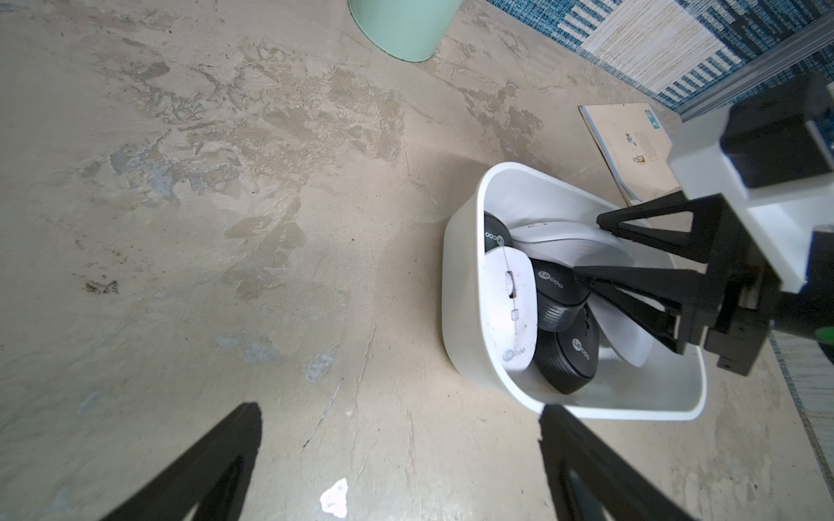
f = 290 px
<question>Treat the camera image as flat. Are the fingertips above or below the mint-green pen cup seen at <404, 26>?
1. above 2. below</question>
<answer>2. below</answer>
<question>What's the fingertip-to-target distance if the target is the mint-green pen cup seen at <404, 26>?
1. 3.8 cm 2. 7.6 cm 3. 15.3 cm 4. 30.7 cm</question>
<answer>4. 30.7 cm</answer>
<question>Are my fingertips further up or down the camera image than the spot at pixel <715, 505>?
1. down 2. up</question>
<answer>2. up</answer>
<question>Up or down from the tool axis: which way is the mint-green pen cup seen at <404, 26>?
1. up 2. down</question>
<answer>1. up</answer>
